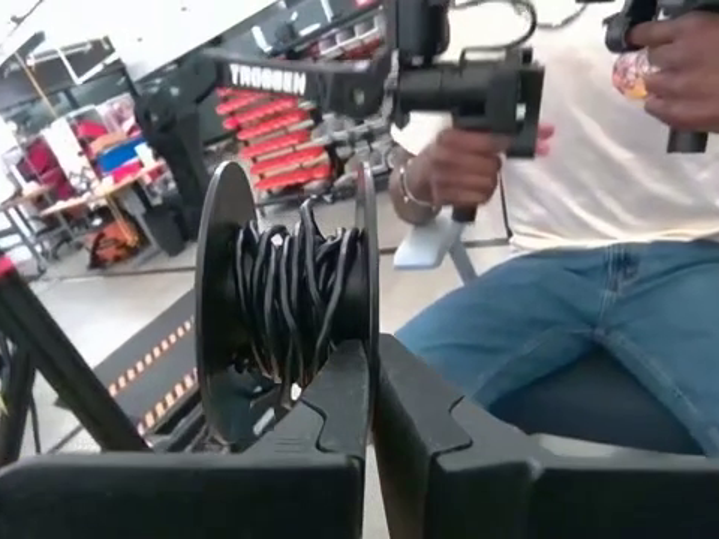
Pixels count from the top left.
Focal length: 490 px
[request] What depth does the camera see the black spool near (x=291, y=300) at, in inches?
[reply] 4.6 inches
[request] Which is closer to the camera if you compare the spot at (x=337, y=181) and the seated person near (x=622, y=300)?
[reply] The seated person near (x=622, y=300)
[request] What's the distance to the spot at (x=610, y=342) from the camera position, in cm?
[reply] 81.9 centimeters
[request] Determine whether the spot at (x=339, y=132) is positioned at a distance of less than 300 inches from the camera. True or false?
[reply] True
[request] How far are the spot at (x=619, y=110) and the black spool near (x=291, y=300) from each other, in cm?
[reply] 80.1 centimeters
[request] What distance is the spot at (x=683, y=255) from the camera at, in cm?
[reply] 80.9 centimeters
